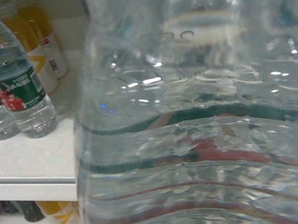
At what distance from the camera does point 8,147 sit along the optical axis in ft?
1.519

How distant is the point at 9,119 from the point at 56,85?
144 mm

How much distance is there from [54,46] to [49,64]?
4.8 cm

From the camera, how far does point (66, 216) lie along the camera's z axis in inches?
23.12

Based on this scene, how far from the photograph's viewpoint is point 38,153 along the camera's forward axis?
435 millimetres

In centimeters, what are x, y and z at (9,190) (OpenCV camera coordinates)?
(-20.2, 11.3, 40.3)

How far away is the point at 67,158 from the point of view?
41.0cm

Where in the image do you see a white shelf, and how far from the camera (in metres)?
[14, 162], 0.430 metres

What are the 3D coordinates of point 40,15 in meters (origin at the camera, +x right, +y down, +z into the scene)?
(-0.224, -0.201, 0.565)

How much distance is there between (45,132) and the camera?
0.464 metres

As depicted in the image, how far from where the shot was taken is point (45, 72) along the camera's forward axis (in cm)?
55.2

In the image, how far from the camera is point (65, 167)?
0.397 m

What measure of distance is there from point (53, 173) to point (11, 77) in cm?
15.0

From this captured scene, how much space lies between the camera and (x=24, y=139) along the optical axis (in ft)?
1.549

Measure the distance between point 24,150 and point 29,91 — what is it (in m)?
0.101
